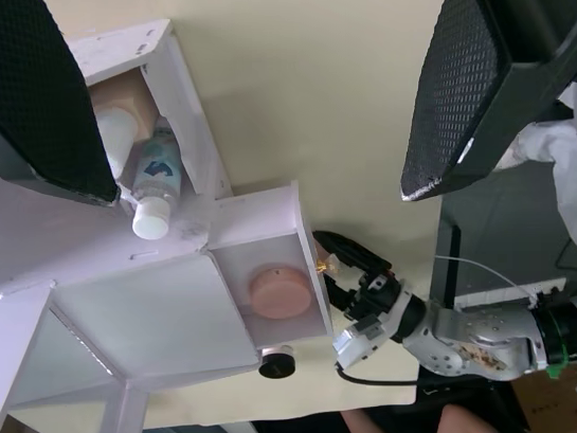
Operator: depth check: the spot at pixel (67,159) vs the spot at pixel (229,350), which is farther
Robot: the spot at pixel (229,350)
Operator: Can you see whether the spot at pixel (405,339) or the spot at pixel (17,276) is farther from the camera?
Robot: the spot at pixel (405,339)
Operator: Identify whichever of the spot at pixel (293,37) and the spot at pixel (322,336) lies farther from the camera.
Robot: the spot at pixel (322,336)
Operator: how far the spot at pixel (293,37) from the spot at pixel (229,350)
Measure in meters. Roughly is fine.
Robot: roughly 0.26 metres
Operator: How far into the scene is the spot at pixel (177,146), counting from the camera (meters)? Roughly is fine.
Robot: roughly 0.31 metres
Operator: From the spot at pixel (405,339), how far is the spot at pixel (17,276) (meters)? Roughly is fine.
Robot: roughly 0.34 metres
